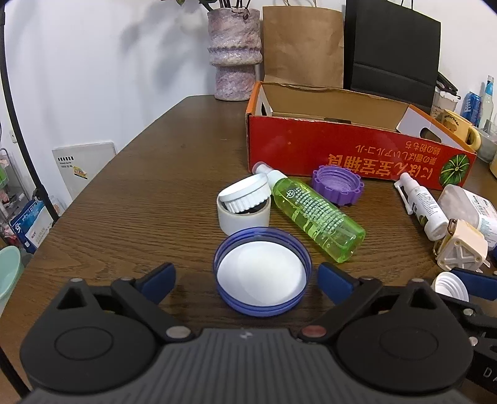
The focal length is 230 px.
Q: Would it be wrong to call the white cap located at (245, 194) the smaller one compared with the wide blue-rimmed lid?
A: no
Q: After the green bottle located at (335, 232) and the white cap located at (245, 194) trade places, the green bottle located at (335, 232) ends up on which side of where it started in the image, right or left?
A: left
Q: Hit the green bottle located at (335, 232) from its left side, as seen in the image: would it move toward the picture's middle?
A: no
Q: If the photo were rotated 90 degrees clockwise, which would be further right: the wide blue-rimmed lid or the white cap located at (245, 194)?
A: the white cap
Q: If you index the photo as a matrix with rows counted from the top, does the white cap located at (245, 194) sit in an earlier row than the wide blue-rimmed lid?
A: yes
